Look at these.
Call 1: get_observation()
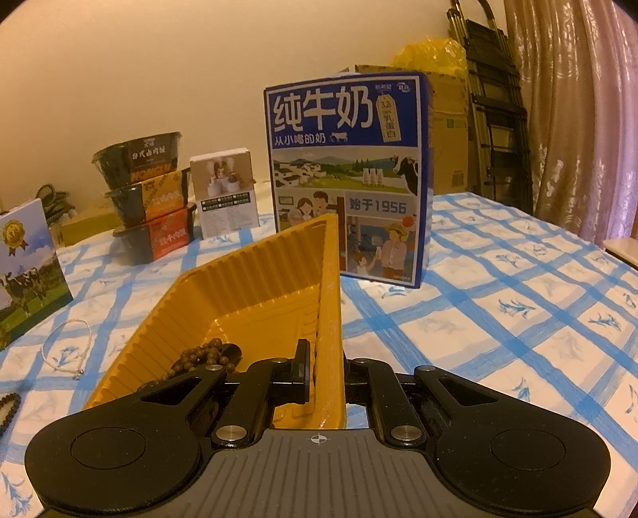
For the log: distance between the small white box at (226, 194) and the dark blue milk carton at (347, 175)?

33.9 cm.

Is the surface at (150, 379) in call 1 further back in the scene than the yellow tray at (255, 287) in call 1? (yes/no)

No.

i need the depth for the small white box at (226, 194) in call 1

60.6 cm.

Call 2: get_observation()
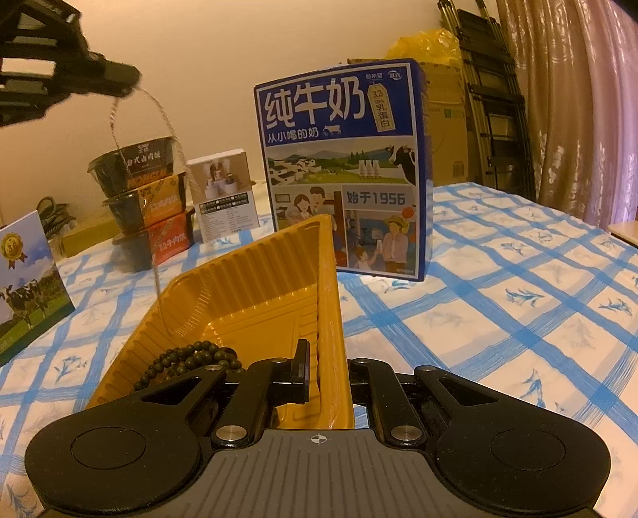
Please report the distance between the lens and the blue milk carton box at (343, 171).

35.8 cm.

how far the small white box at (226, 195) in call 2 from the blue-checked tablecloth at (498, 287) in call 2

54.0 cm.

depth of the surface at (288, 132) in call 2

36.4 cm.

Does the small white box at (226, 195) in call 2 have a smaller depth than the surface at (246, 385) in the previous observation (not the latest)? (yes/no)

No.

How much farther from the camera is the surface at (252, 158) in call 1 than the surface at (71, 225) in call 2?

30.7 cm.

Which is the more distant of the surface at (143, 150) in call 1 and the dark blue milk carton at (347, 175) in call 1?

The surface at (143, 150) in call 1.

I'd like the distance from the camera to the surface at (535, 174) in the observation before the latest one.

132.4 cm.

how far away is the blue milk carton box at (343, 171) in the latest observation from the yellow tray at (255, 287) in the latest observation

17.9 cm.

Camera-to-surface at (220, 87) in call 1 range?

97.5 cm.

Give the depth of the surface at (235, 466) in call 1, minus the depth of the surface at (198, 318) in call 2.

-26.3 cm.

